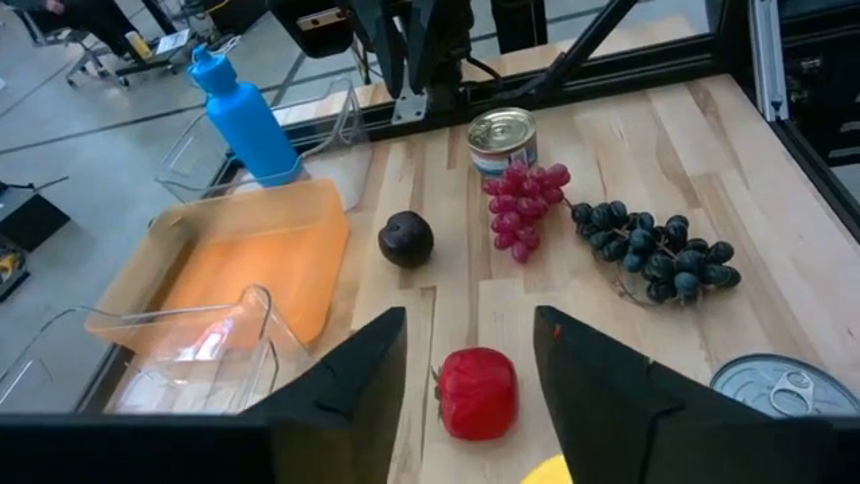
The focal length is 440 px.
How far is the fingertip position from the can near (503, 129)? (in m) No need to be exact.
Approximately 0.45 m.
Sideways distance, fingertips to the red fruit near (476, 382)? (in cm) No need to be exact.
Approximately 2 cm to the right.
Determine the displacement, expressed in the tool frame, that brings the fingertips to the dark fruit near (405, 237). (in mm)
Move the gripper 40 mm to the left, 88 mm down and 324 mm forward.
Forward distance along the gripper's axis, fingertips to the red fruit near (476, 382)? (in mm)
I'd say 159 mm.
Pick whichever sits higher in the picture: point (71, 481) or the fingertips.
The fingertips are higher in the picture.
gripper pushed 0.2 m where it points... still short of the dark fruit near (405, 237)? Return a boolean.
true
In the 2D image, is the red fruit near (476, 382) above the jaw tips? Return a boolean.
False.
